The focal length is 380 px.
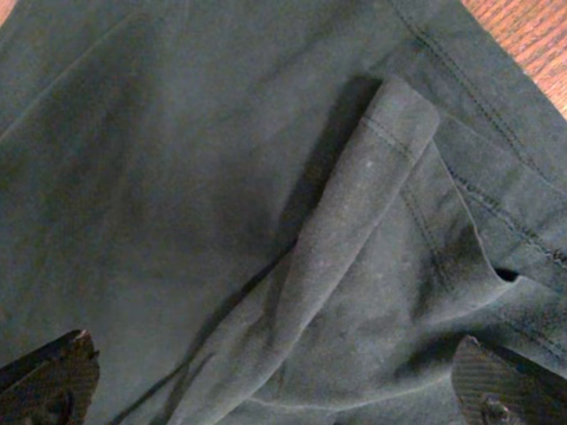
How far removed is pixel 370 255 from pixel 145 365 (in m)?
0.166

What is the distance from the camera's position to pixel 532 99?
17.5 centimetres

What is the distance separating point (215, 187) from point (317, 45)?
3.79 inches

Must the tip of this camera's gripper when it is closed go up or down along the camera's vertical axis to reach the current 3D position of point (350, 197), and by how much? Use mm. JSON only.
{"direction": "up", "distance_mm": 42}

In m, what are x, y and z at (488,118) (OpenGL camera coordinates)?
(0.096, 0.044, -0.181)

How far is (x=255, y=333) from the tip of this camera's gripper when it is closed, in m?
0.135

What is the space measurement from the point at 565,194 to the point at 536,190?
0.011 m

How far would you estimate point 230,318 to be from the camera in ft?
0.750

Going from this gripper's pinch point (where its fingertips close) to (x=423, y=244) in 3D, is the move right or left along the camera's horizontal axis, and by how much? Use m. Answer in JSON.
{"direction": "right", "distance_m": 0.072}

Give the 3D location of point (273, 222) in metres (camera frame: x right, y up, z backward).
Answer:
(-0.006, -0.006, -0.216)

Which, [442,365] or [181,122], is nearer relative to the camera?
[442,365]

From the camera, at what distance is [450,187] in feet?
0.612

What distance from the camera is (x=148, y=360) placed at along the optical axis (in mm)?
251

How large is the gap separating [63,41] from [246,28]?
13.2cm

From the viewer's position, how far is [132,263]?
248mm

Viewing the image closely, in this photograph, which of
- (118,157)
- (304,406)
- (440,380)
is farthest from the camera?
(118,157)

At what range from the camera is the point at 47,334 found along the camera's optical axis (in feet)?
0.909

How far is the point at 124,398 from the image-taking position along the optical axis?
25.9 centimetres

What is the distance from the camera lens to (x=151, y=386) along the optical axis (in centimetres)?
25.1

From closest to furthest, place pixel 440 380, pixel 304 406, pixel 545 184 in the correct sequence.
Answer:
1. pixel 545 184
2. pixel 440 380
3. pixel 304 406

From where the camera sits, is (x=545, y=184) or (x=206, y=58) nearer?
(x=545, y=184)

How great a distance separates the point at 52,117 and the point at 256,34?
0.507 ft

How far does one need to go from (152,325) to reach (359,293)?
0.136 metres

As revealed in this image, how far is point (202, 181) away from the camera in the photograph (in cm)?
22.8

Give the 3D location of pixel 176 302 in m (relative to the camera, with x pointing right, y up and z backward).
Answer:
(-0.068, -0.057, -0.240)

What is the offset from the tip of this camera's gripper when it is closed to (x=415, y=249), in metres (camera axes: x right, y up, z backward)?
(0.068, 0.016, -0.098)
